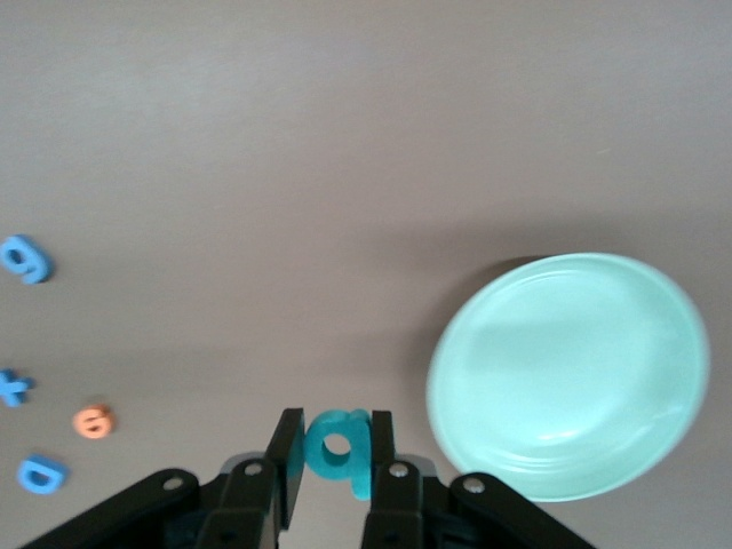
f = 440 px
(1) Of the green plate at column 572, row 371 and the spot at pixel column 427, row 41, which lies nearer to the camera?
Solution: spot at pixel column 427, row 41
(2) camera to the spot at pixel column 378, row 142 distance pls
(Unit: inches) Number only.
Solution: 11.7
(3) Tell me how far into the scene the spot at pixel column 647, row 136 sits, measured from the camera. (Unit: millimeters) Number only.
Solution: 296
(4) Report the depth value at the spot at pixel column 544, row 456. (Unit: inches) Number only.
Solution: 13.9
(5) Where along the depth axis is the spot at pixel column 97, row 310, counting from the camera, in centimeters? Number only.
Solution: 32.8
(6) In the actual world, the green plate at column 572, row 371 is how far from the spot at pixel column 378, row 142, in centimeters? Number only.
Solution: 22.4
